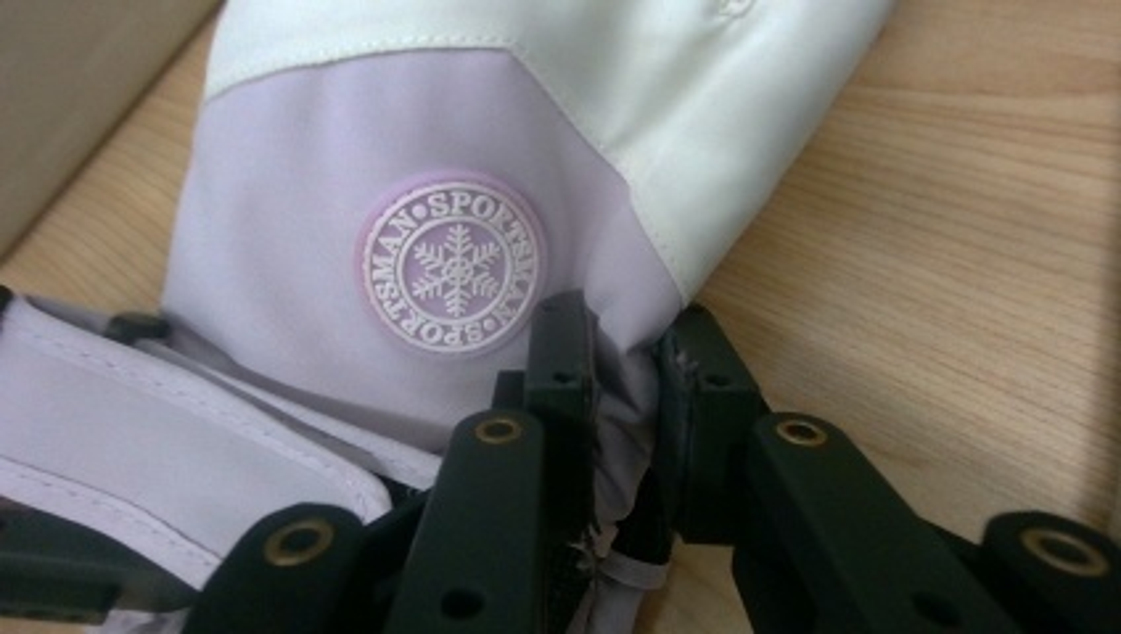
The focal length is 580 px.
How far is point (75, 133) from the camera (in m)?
0.226
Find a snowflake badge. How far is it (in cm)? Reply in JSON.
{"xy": [453, 244], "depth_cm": 8.6}
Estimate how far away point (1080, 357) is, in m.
0.106
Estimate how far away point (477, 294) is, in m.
0.090
